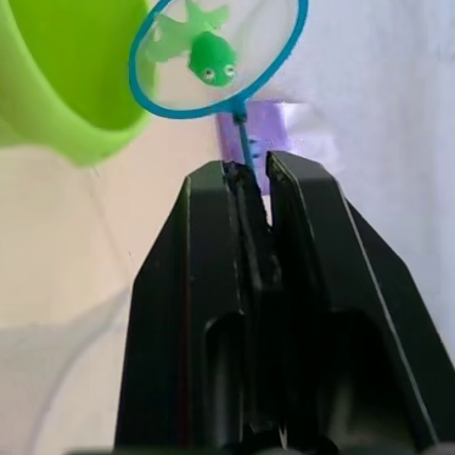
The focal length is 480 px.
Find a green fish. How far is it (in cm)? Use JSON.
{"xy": [211, 55], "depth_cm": 17.6}
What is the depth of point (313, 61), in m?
0.641
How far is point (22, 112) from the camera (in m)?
0.167
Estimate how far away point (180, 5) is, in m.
0.180
